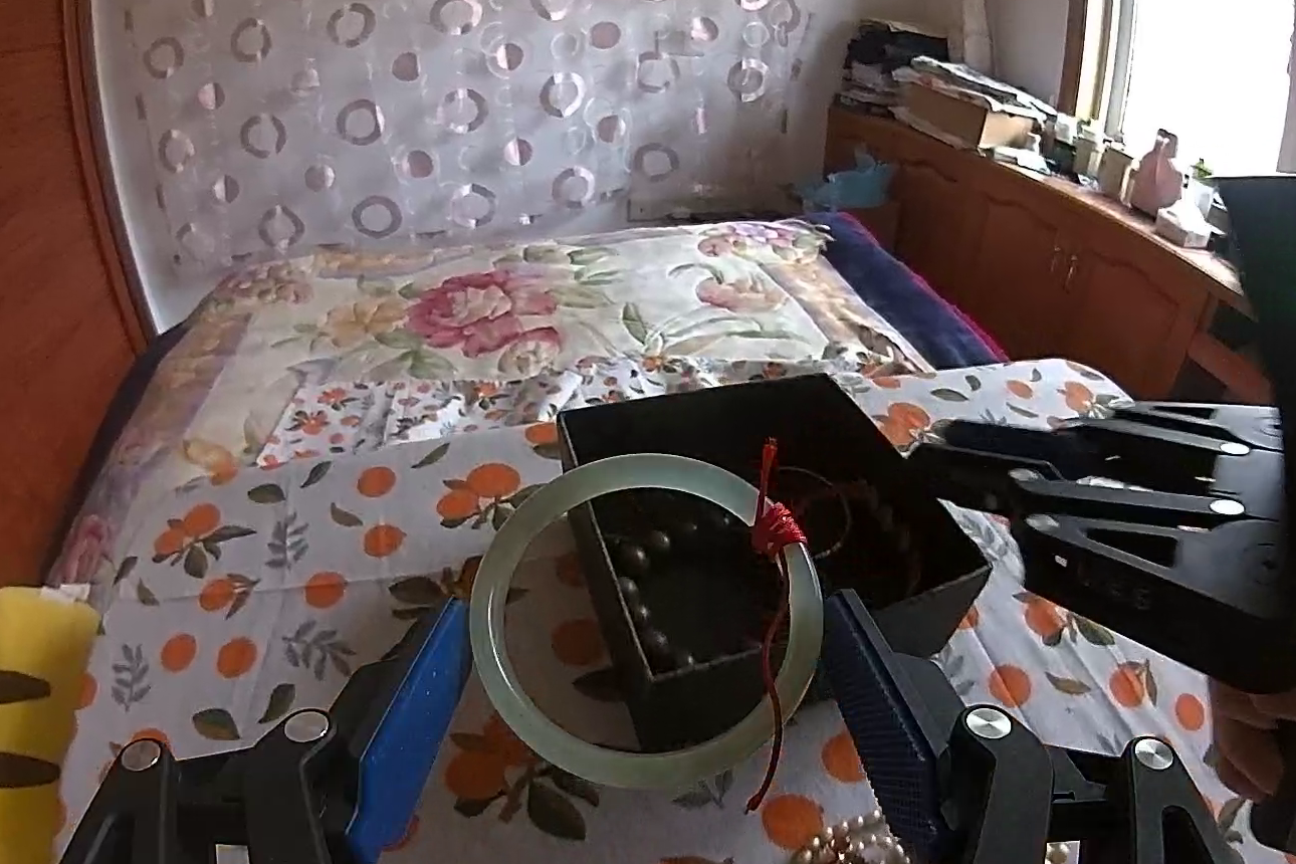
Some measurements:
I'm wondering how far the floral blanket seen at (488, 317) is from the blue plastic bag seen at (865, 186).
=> About 1306 mm
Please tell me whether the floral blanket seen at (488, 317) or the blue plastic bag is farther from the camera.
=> The blue plastic bag
